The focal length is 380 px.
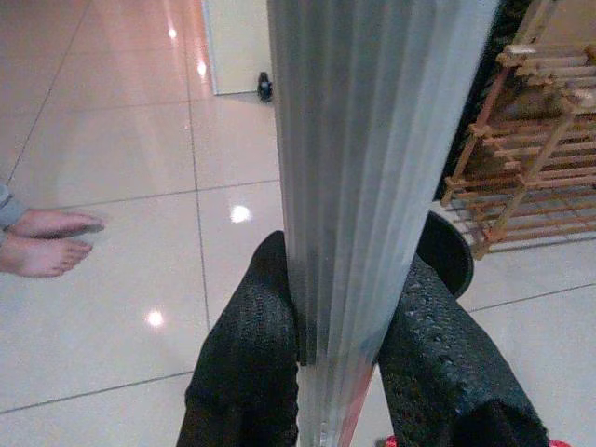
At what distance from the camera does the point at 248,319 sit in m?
0.06

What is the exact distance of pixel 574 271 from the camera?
1020mm

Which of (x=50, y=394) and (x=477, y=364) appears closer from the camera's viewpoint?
(x=477, y=364)

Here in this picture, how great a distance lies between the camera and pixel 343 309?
63 millimetres

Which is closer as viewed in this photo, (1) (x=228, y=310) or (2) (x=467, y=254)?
(1) (x=228, y=310)

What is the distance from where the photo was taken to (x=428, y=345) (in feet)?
0.20

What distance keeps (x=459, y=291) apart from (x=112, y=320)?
0.75 m

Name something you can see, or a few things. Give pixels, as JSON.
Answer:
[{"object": "ribbed silver pole", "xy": [372, 168]}]

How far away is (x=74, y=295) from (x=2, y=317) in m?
0.15

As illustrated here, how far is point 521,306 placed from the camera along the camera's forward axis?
0.94 metres

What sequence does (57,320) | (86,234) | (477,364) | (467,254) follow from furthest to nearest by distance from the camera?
1. (86,234)
2. (57,320)
3. (467,254)
4. (477,364)

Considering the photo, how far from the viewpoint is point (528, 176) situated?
825 mm

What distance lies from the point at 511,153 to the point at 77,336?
42.84 inches

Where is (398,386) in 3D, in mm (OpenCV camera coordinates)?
(17, 30, 69)

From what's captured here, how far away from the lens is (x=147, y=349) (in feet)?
2.73

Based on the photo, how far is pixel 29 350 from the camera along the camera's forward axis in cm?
82.1

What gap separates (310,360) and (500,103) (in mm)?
1048

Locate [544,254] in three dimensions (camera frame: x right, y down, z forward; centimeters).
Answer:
(67.7, 8.7, 105.7)
